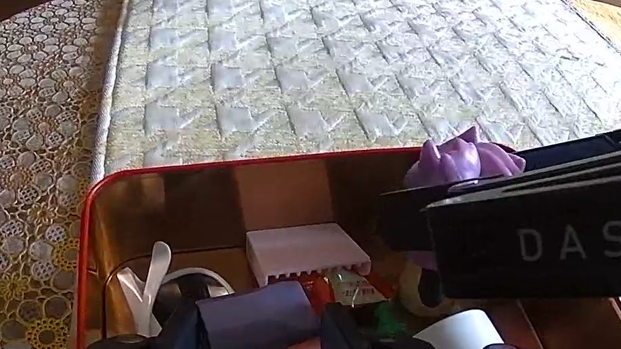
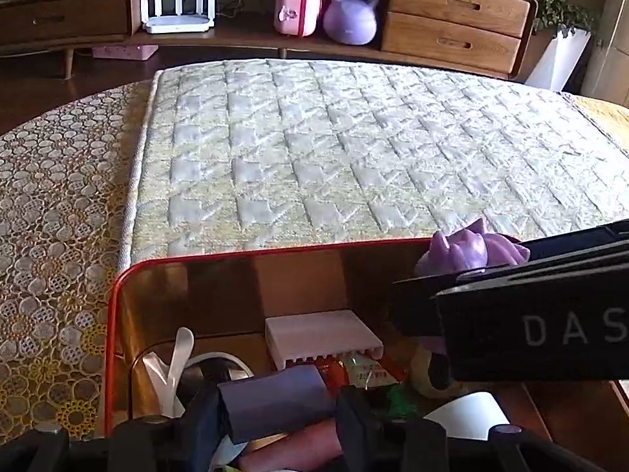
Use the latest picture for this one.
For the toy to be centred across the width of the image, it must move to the left.
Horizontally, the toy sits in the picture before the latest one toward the right.
